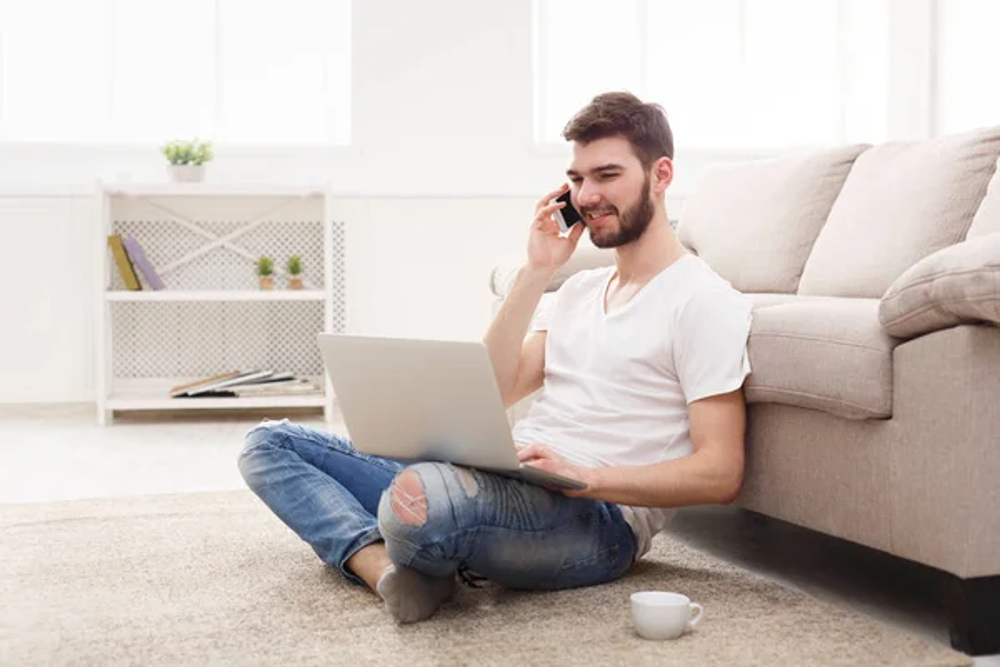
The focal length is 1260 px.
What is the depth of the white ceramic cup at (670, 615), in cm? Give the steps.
Opposite edges: (630, 615), (703, 615)
True span ≈ 10.2 cm
Apparent span = 703 - 630 = 73 px
Depth = focal length × true span / apparent span = 1260 × 10.2 / 73 = 176.1 cm
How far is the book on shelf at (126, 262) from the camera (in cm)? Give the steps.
Opposite edges: (111, 233), (135, 290)
True span ≈ 22.8 cm
Apparent span = √((135 - 111)² + (290 - 233)²) = 62 px
Depth = focal length × true span / apparent span = 1260 × 22.8 / 62 = 463.4 cm
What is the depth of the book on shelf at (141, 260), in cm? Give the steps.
Opposite edges: (126, 236), (158, 290)
True span ≈ 23.2 cm
Apparent span = √((158 - 126)² + (290 - 236)²) = 63 px
Depth = focal length × true span / apparent span = 1260 × 23.2 / 63 = 464.0 cm
